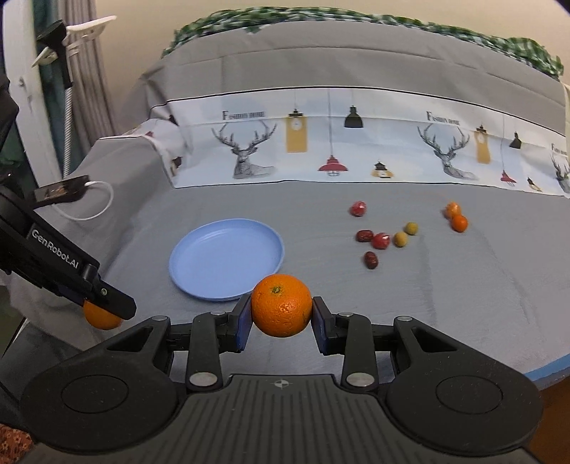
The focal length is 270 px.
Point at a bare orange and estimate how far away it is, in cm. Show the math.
Position in the image: (281, 309)
Opposite edges: (250, 305), (312, 305)
Size in pixels = 312 − 250 = 62 px
True size ≈ 3.1 cm
Distance from the camera = focal length × true size / size in pixels = 270 × 3.1 / 62 = 13.5 cm
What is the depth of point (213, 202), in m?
0.628
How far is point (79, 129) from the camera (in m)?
0.752
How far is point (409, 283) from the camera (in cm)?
39.4
